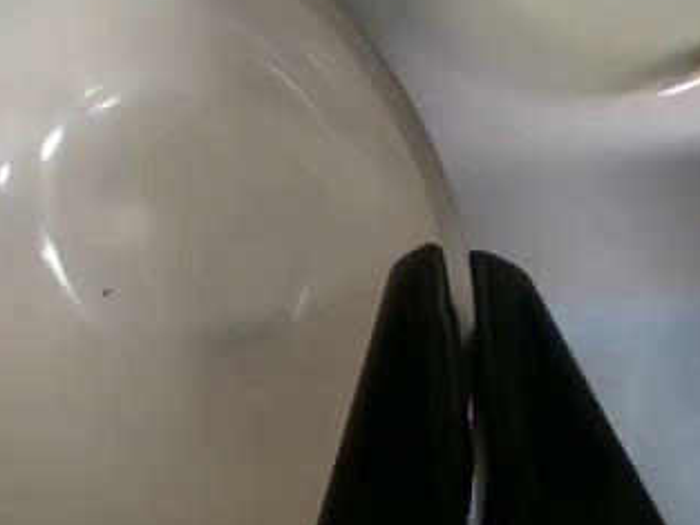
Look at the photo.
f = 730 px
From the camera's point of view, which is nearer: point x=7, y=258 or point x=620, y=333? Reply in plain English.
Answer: Point x=7, y=258 is nearer.
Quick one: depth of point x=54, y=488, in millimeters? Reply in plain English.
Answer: That's 171 mm.
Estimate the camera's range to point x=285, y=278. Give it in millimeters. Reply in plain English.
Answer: 166 mm or so.
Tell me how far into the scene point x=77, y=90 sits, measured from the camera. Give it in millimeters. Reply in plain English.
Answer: The depth is 167 mm.
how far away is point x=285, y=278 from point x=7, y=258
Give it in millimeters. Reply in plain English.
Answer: Close to 66 mm.
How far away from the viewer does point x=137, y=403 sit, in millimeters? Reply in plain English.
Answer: It's 177 mm away.
